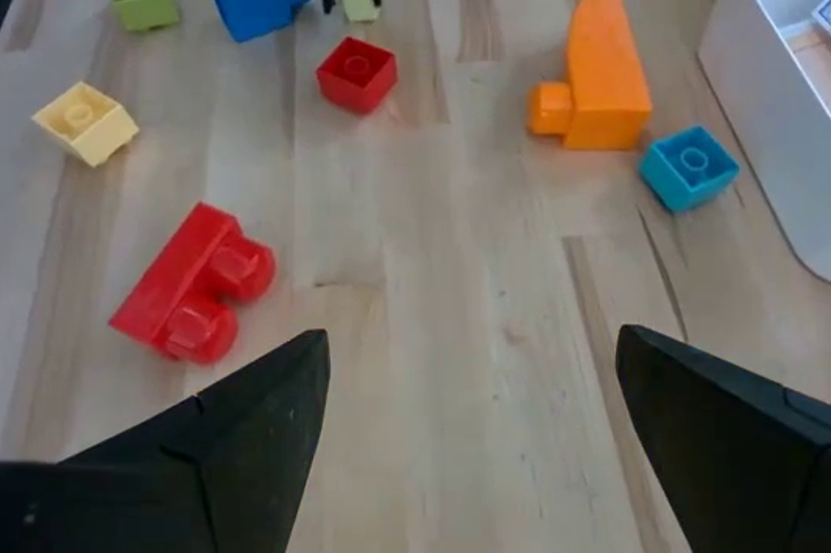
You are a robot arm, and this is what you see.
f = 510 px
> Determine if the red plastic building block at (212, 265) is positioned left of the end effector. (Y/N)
Y
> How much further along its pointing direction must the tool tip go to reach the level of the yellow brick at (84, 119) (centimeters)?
17.1cm
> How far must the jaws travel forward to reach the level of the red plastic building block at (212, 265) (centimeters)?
10.6cm
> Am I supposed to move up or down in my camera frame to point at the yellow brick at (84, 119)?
up
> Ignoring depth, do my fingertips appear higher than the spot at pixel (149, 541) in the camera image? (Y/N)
Y
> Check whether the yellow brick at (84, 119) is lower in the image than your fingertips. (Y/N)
N
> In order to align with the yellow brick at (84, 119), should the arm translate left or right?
left
